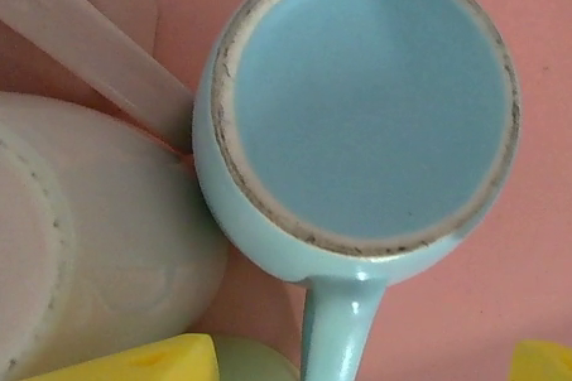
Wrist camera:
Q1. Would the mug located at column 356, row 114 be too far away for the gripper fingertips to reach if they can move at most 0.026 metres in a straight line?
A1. yes

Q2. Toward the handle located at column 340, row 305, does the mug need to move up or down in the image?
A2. down

